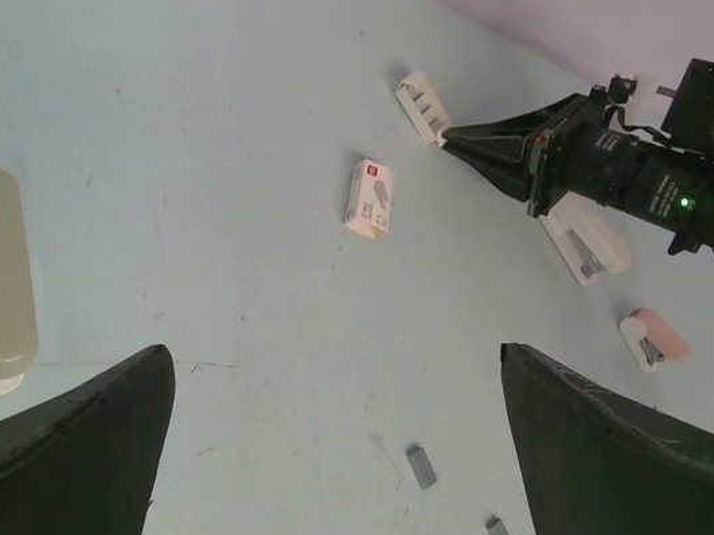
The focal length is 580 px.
the point at (496, 295) depth from viewpoint	51.1 cm
the point at (482, 133) depth from viewpoint	49.8 cm
the point at (492, 324) depth from viewpoint	49.7 cm
the point at (234, 166) depth from viewpoint	39.9 cm
the point at (654, 344) depth from viewpoint	58.7 cm
the point at (599, 507) depth from viewpoint	9.4 cm
measured depth of the point at (510, 475)	45.6 cm
